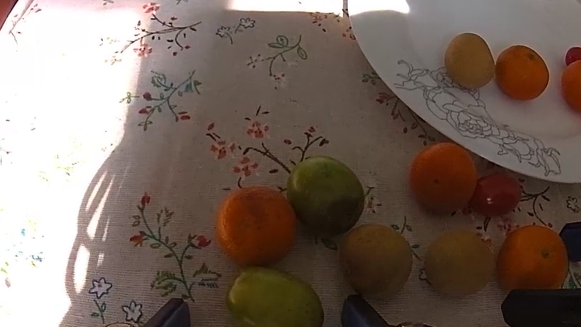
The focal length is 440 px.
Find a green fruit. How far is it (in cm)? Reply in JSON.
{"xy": [275, 307], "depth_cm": 14.8}
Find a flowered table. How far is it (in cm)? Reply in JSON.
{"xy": [152, 32], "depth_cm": 24.0}
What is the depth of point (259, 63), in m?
0.226
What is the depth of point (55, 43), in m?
0.238
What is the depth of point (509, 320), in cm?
15.1
